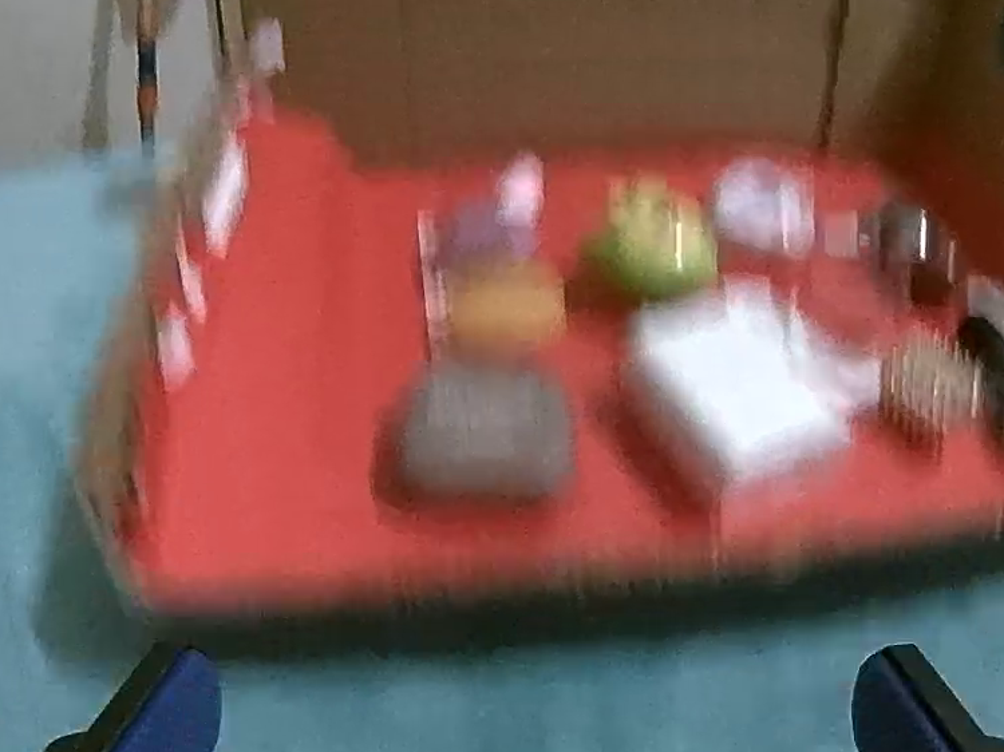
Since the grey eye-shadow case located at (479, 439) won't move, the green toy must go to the left in the image to meet it.
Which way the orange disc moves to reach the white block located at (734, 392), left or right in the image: right.
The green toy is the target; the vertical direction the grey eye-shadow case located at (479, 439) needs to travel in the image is up.
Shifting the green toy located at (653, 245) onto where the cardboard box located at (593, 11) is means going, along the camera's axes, 1.3 centimeters left, 12.3 centimeters up and 6.8 centimeters forward.
